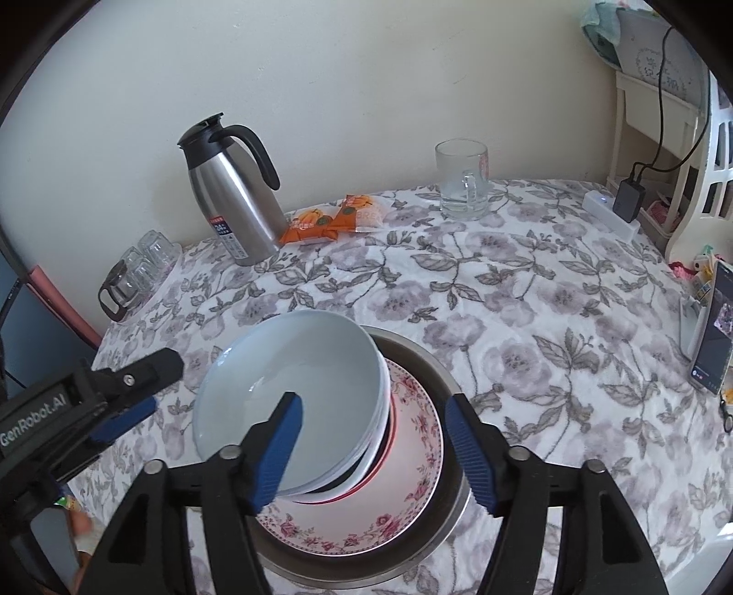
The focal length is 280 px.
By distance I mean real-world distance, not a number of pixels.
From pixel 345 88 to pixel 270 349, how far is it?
1.560 feet

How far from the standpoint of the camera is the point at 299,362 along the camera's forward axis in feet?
0.573

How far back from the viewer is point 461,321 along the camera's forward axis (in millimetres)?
307

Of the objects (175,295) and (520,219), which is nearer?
(520,219)

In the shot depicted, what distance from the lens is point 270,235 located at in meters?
0.454

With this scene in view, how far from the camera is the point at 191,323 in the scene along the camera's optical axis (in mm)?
420

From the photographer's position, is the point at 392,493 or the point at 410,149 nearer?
the point at 392,493

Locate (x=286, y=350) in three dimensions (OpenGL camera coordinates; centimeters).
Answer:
(-5.5, -1.8, -17.7)

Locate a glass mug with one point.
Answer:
[463,183]

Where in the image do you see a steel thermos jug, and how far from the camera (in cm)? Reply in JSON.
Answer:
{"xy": [234, 206], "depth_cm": 38.5}

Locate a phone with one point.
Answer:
(713,348)

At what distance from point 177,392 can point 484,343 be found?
425 millimetres

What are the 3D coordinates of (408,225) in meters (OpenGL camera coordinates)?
(0.059, 0.153, -0.426)

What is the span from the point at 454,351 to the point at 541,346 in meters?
0.098

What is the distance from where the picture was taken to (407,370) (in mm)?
232

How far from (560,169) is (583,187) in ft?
0.243

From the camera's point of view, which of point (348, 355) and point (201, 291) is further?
point (201, 291)

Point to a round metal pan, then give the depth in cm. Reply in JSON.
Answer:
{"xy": [426, 357], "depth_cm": 22.9}

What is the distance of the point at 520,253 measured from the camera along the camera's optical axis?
13.48 inches

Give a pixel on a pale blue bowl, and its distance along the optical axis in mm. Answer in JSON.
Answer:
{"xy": [298, 375], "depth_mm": 170}

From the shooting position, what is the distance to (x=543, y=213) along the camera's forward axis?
38.2 cm

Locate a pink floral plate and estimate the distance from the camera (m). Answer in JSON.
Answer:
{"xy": [417, 440], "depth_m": 0.211}

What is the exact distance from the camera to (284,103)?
0.387 meters
